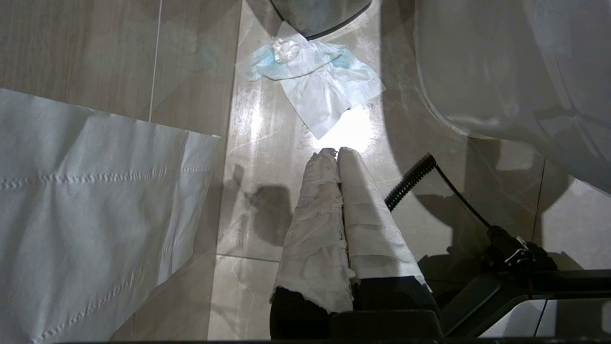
Q1. How far away does the floor seen at 248,201 sit from the point where this was shot, in centimetres?
A1. 59.5

Q2. Find the depth of the crumpled tissue seen at 324,81. Give it in centimetres.
A2. 57.9

Q3. The crumpled tissue seen at 324,81 is how far from the floor seen at 248,201, in centimetres?
A3. 26.9

Q4. Is it the case that pixel 462,171 is closer to the camera than pixel 179,175? Return a boolean.
A4. False

Q5. Is pixel 98,179 more than 4.6 cm from where the picture was taken? Return a boolean.
A5. True

Q6. Report the depth value at pixel 451,139. Give it in centimetres.
A6. 59.4

Q7. Tell me which of pixel 96,187 and pixel 173,236 is more distant from the lens.
A7. pixel 173,236

